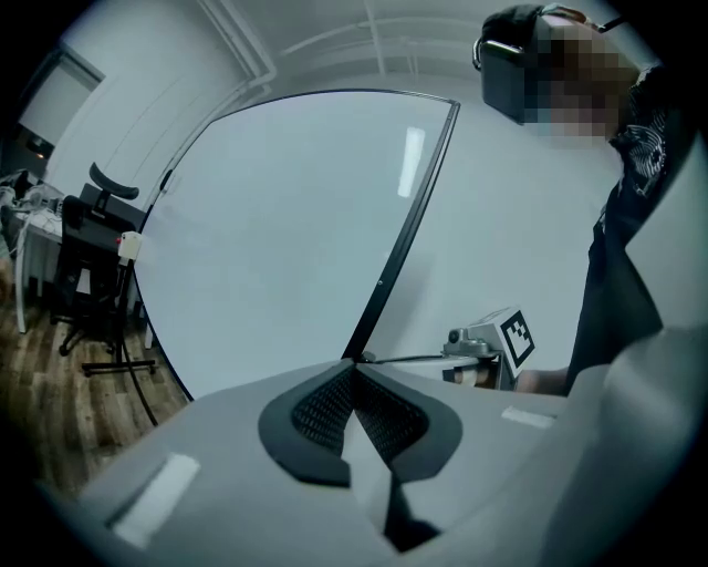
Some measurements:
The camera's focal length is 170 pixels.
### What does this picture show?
It shows a fisheye view of an indoor room from a gripper camera, with a large white panel in a dark frame, a person wearing a headset on the right, and an office chair and a cluttered desk on the left.

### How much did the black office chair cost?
I can't tell the chair's price from the photo.

### Compute the depth of the spot at (488, 369) in camera coordinates. Reply in plain English.
Roughly 0.144 m.

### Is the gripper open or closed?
The gripper looks closed, with its two dark fingers meeting at the tips.

### What's the range from the camera to the big white whiteboard near (277, 244)? Reply in plain English.
That's 0.654 m.

### Of the spot at (416, 368) and the spot at (394, 329), which has the smaller depth? Reply in plain English.
The spot at (416, 368) is closest.

### Estimate depth: the spot at (428, 311). Reply in plain English.
I'd estimate 0.562 m.

